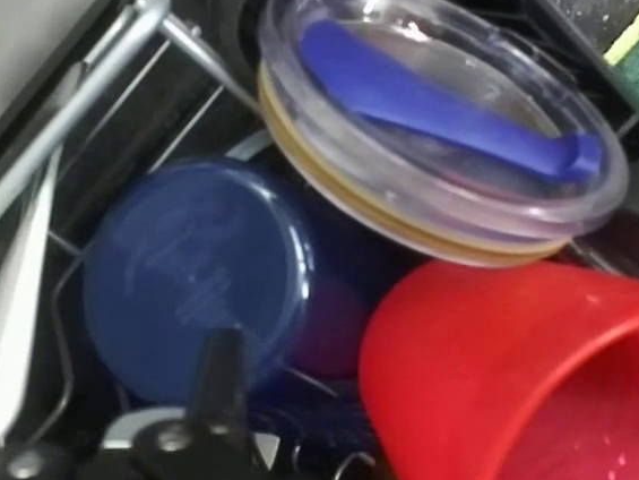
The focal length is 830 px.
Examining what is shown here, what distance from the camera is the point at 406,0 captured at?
200 mm

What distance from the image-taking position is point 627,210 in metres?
0.176

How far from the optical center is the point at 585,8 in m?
0.362

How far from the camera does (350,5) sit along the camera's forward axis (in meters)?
0.194

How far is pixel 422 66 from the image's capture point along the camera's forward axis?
0.192 meters

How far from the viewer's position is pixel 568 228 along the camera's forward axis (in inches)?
6.13

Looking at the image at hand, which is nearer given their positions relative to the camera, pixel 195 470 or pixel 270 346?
pixel 195 470

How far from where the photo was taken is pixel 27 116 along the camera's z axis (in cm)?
29.8

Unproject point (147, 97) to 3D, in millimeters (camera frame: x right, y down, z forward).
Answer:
(-59, -48, 285)

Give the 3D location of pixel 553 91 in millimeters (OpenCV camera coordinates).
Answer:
(53, -34, 188)

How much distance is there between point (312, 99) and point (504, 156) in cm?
3.9

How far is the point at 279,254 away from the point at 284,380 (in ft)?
0.099

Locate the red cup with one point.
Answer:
(502, 369)

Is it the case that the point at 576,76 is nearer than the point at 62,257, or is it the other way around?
the point at 576,76

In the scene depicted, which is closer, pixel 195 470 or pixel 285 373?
pixel 195 470

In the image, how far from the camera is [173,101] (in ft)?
0.939

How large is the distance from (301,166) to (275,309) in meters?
0.037
